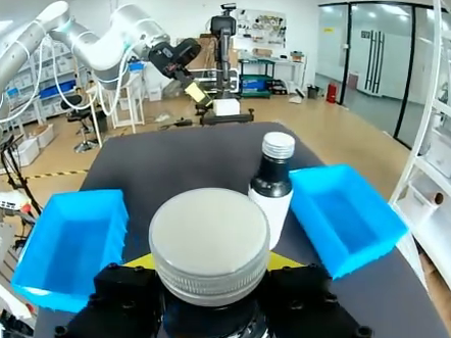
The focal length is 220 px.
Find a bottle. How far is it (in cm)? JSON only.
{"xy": [269, 189], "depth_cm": 28.0}
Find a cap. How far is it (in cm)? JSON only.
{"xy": [208, 234], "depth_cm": 7.9}
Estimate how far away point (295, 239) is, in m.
0.37
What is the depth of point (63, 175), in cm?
178.2
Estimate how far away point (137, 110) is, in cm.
285.9
